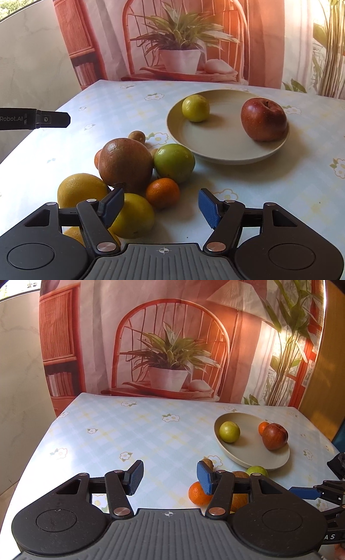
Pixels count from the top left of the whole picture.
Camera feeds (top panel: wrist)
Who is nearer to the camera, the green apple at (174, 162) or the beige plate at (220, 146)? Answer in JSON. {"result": "green apple"}
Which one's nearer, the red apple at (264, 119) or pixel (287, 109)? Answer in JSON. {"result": "red apple at (264, 119)"}
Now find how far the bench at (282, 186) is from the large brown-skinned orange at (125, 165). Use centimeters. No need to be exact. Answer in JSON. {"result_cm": 19}
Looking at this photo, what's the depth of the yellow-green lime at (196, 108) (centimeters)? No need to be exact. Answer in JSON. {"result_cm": 29}
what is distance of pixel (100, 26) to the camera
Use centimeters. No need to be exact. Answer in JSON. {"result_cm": 55}
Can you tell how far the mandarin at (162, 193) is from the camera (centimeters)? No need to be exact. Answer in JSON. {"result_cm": 18}
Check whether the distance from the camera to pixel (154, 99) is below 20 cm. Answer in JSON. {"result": false}
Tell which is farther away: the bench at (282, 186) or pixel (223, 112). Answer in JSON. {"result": "pixel (223, 112)"}
